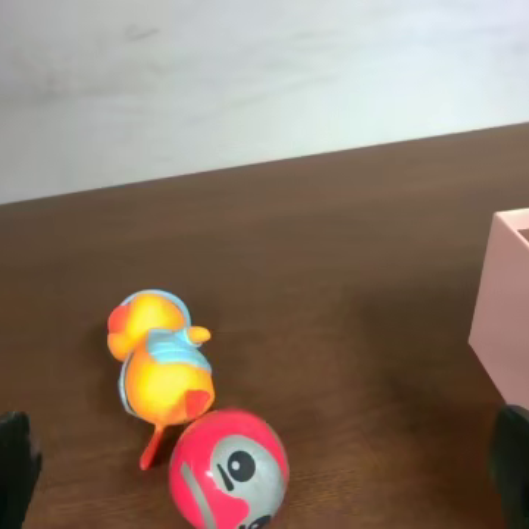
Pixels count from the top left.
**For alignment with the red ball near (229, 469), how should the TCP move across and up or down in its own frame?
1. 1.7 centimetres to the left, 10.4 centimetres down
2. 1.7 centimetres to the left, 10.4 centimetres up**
1

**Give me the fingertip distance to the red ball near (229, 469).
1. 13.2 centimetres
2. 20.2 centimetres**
1

